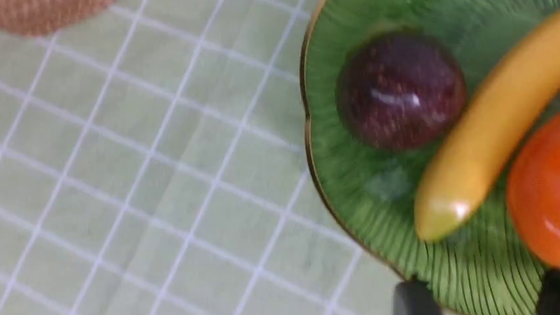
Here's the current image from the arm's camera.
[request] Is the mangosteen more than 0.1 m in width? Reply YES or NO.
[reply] NO.
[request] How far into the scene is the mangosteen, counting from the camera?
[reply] 0.277 m.
